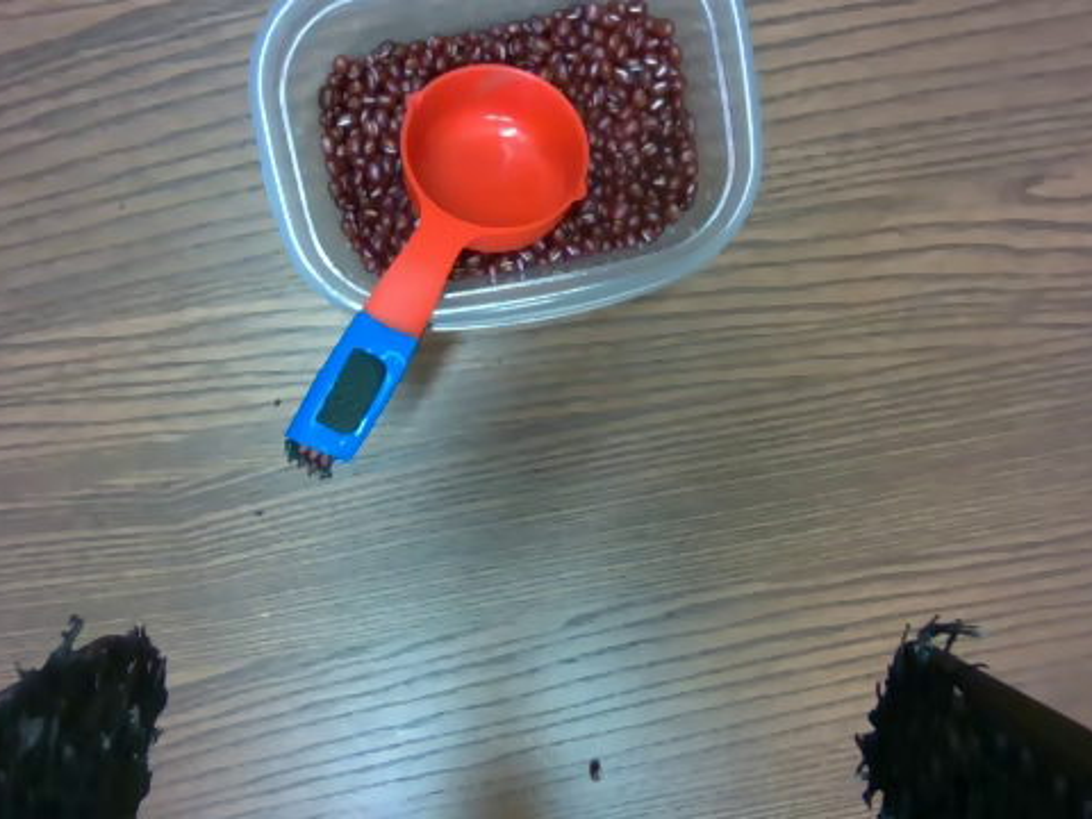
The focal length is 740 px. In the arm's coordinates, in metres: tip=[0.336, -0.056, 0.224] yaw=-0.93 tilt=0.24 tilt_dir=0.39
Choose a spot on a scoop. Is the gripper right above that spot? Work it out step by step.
Scoop: pixel (492, 139)
Where the gripper would land: (499, 384)
Offset right in the picture ~ -0.002 m
Offset up in the picture ~ 0.096 m
Picture right, in the arm's axes = (cos(yaw), sin(yaw)) = (cos(-0.93), sin(-0.93)) = (0.598, -0.802)
Picture up, in the arm's axes = (-sin(yaw), cos(yaw)) = (0.802, 0.598)
Move = offset right * picture right + offset up * picture up = -0.002 * (0.598, -0.802) + 0.096 * (0.802, 0.598) = (0.076, 0.059) m
Target = tip + move = (0.336, -0.056) + (0.076, 0.059) = (0.412, 0.003) m
Length of the move = sqrt(0.076**2 + 0.059**2) = 0.096 m
Lined up (within 0.02 m)? 0.096 >= 0.02, so no
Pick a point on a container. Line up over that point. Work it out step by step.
Container: pixel (713, 64)
Where the gripper would land: (499, 384)
Offset right in the picture ~ 0.071 m
Offset up in the picture ~ 0.117 m
Picture right, in the arm's axes = (cos(yaw), sin(yaw)) = (cos(-0.93), sin(-0.93)) = (0.598, -0.802)
Picture up, in the arm's axes = (-sin(yaw), cos(yaw)) = (0.802, 0.598)
Move = offset right * picture right + offset up * picture up = 0.071 * (0.598, -0.802) + 0.117 * (0.802, 0.598) = (0.136, 0.013) m
Target = tip + move = (0.336, -0.056) + (0.136, 0.013) = (0.472, -0.043) m
Length of the move = sqrt(0.136**2 + 0.013**2) = 0.137 m
Lined up to begin with (within 0.02 m)? 0.137 >= 0.02, so no
